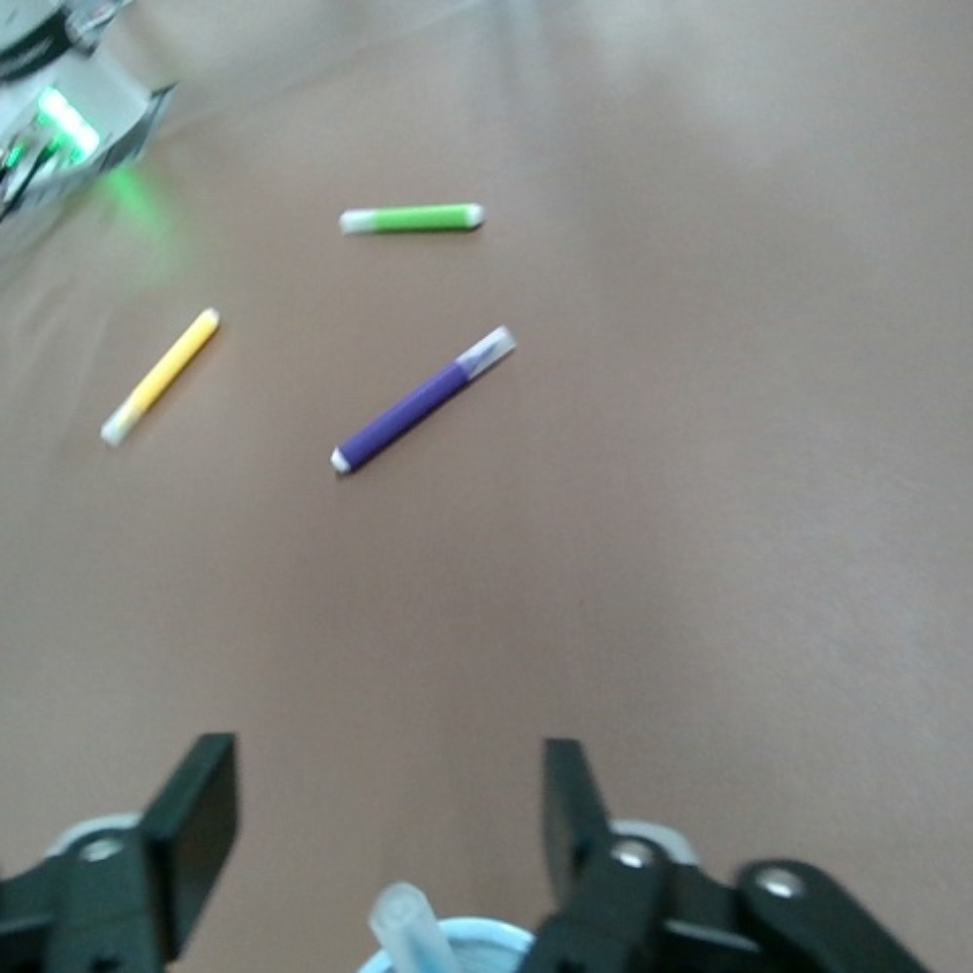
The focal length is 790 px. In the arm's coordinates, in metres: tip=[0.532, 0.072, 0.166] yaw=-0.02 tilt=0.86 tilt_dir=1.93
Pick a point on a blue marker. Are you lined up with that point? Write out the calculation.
Blue marker: at (363, 446)
Spot straight below the gripper: (600, 912)
Error right in the picture ≈ -0.107 m
Error up in the picture ≈ 0.259 m
Picture right, in the arm's axes = (cos(yaw), sin(yaw)) = (cos(-0.02), sin(-0.02)) = (1.000, -0.020)
Picture up, in the arm's axes = (-sin(yaw), cos(yaw)) = (0.020, 1.000)
Move = error right · picture right + error up · picture up = -0.107 · (1.000, -0.020) + 0.259 · (0.020, 1.000) = (-0.102, 0.261) m
New position = tip + move = (0.532, 0.072) + (-0.102, 0.261) = (0.430, 0.333) m
Distance to move = √((-0.102)² + 0.261²) = 0.280 m
Lined up (within 0.02 m)? 0.280 ≥ 0.02, so no
